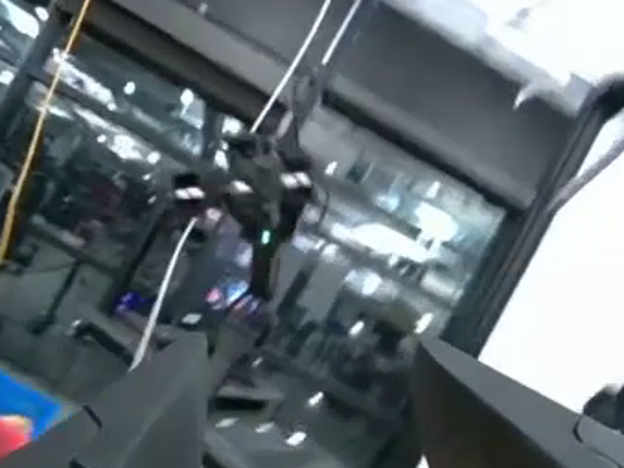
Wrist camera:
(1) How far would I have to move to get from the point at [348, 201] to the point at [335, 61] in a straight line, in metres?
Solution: 0.836 metres
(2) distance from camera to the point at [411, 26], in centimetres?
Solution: 342.6 centimetres
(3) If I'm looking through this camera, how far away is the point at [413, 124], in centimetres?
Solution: 350.4 centimetres
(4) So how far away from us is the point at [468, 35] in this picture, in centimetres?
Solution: 308.5 centimetres
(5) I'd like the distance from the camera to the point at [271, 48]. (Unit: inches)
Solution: 128.8 inches
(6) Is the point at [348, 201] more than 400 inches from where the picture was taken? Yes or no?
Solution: no
